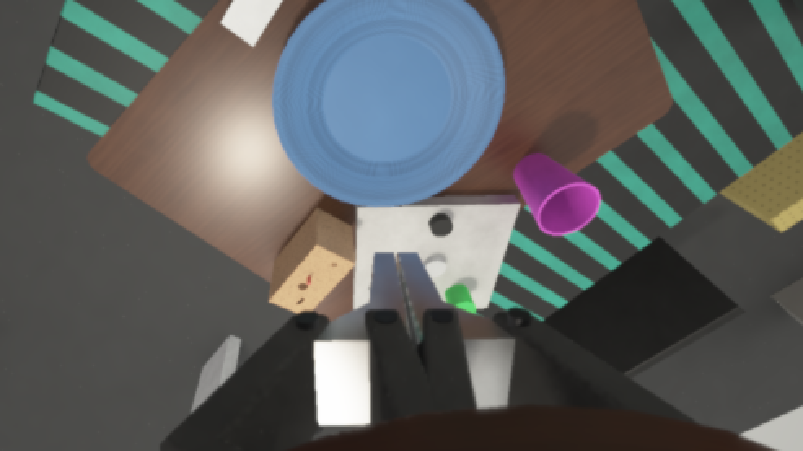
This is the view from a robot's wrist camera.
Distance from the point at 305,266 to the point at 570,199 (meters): 0.31
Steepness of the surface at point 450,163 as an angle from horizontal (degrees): 26
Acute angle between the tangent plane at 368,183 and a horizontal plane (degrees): 25
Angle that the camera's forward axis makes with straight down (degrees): 39
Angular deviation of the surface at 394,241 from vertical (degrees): 90
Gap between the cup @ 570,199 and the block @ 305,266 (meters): 0.20
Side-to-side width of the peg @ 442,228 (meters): 0.03
